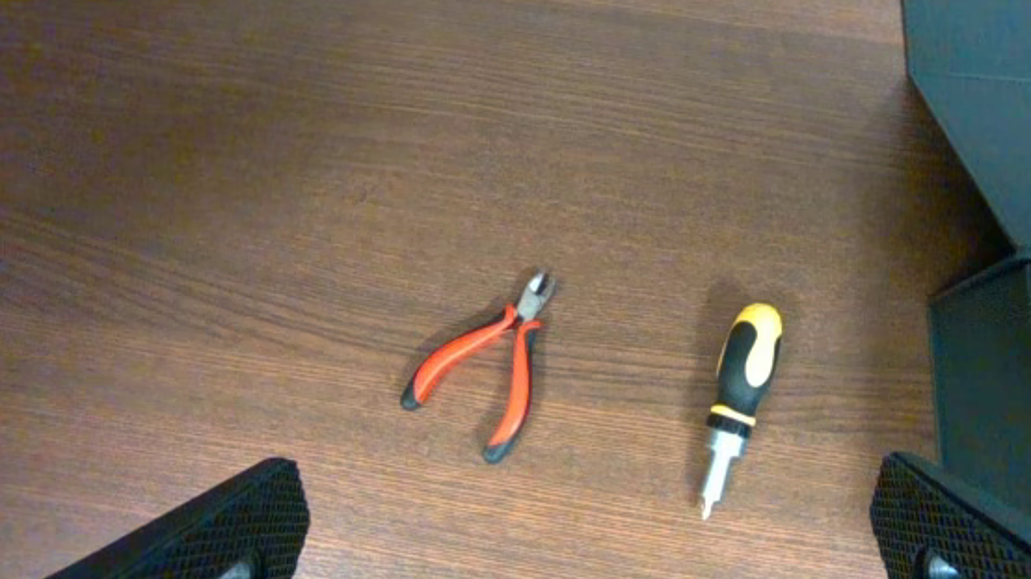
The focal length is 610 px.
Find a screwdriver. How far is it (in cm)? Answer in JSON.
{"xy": [747, 363], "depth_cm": 32.6}
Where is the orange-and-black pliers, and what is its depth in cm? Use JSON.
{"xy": [520, 317], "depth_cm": 35.2}
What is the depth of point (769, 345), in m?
0.329
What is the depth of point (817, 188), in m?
0.391
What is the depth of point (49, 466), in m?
0.332
